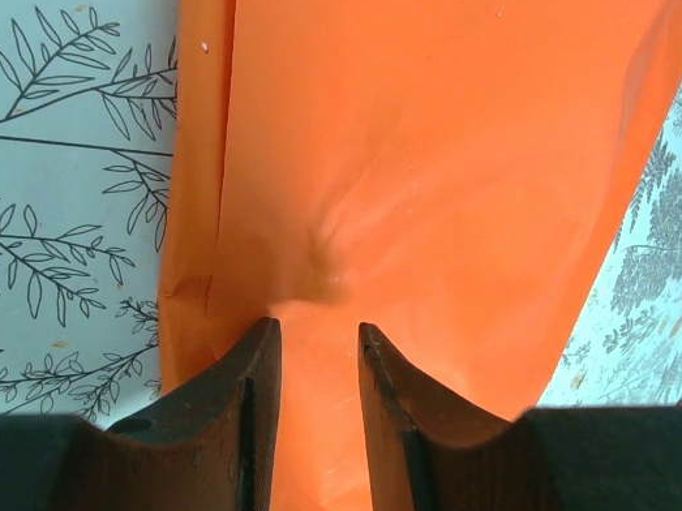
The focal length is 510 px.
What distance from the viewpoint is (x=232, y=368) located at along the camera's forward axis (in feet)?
0.335

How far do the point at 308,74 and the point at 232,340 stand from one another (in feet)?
0.241

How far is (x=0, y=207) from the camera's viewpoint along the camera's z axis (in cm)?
9.5

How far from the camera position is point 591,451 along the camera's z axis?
3.3 cm

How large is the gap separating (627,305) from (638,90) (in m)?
0.175

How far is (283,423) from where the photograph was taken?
0.546ft

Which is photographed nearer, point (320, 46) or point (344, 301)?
point (320, 46)

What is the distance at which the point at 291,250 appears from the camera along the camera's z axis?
142 mm

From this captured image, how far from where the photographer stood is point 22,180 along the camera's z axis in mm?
95

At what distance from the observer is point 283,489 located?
0.178 meters

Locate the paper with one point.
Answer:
[447,147]

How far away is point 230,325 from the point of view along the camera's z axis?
0.138 m

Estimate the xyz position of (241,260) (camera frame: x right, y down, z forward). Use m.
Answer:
(-0.026, 0.001, 0.133)

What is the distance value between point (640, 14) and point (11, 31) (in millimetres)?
236

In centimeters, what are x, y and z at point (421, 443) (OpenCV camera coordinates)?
(1.0, 2.3, 6.1)

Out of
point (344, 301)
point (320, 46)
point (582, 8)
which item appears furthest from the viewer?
point (582, 8)

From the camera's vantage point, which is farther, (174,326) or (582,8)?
(582,8)

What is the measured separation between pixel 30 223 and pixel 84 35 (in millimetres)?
38
